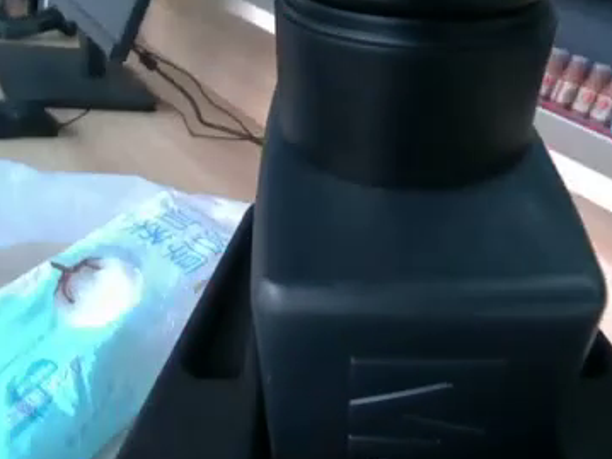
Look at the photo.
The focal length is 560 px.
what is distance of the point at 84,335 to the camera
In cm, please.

27.2 cm.

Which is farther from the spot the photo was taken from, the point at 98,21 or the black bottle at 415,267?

The point at 98,21.

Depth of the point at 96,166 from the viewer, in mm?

573 mm.

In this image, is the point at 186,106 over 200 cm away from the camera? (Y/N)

N.

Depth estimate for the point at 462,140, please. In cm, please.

6.5 cm.

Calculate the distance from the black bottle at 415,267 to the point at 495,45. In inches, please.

1.0 in.

